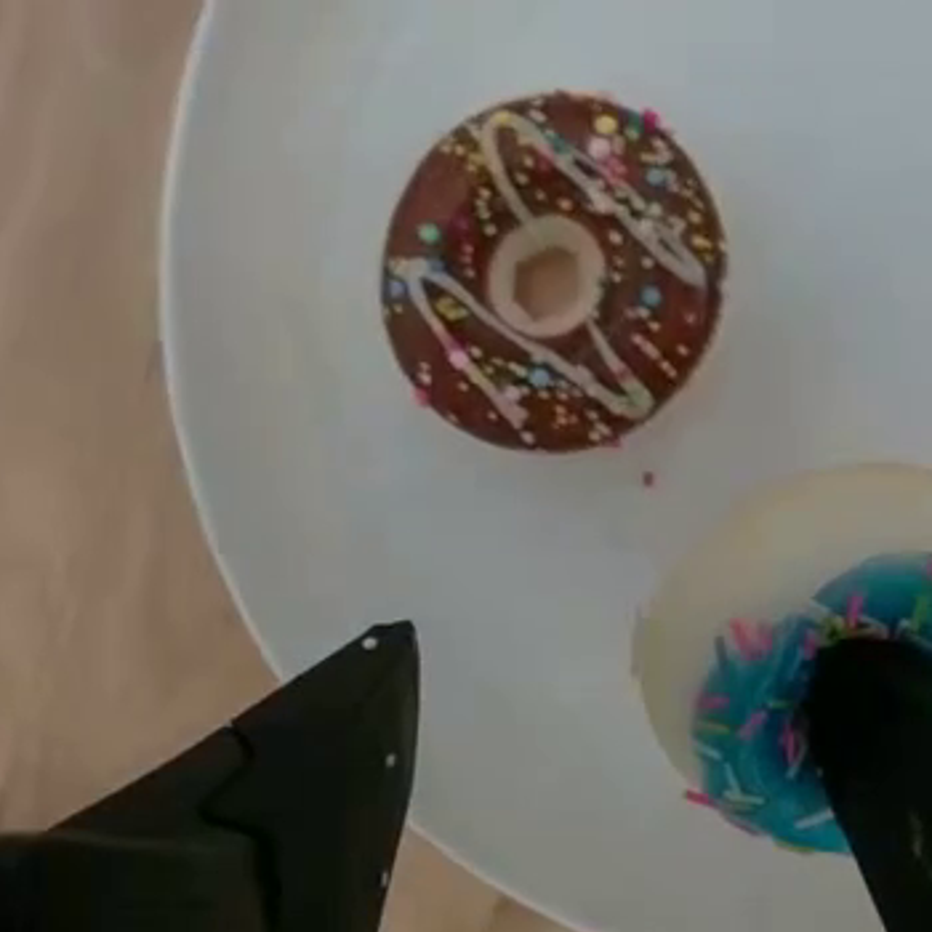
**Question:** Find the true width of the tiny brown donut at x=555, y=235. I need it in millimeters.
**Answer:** Around 44 mm, I'd say.

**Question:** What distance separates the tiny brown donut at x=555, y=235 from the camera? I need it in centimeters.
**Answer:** The depth is 11.2 cm.

